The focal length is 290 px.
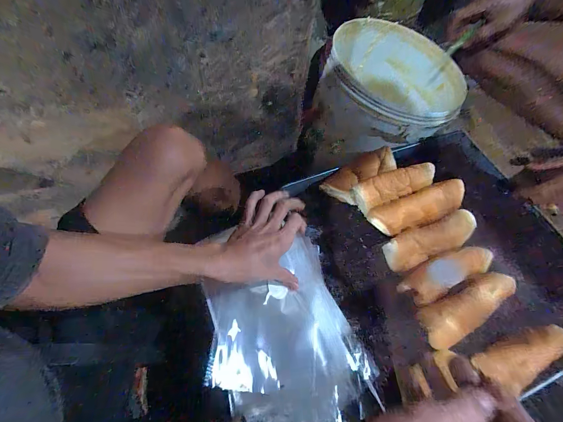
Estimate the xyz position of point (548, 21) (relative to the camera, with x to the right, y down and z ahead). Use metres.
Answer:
(0.485, -0.346, 0.527)

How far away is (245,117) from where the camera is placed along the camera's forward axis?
0.570 meters

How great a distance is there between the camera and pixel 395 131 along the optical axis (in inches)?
21.66

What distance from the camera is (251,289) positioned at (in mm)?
427

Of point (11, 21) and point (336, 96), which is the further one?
point (336, 96)

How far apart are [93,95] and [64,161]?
0.168 meters

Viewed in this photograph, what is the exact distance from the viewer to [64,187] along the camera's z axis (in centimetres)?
59.1

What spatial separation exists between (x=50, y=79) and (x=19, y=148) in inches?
6.64

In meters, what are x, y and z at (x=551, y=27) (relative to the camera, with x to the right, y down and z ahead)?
(0.495, -0.338, 0.532)

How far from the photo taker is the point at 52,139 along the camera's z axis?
0.495 meters

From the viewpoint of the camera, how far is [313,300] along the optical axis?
42.5 centimetres

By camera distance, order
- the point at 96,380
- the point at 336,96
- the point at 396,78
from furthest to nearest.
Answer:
the point at 396,78 → the point at 336,96 → the point at 96,380

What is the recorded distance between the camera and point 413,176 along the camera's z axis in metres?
0.497

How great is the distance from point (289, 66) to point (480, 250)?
41.8cm

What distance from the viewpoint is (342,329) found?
16.40 inches

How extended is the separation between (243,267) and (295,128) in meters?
0.348

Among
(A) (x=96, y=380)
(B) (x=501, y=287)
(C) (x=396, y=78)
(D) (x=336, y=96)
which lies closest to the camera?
(A) (x=96, y=380)

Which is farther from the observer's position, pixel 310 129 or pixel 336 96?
pixel 310 129

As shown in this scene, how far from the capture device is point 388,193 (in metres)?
0.504

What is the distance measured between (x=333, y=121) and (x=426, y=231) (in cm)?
27.8

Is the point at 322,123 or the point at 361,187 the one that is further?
the point at 322,123

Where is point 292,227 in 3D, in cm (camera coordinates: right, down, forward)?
(1.5, 2.3, 40.2)

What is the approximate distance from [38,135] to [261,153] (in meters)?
0.399
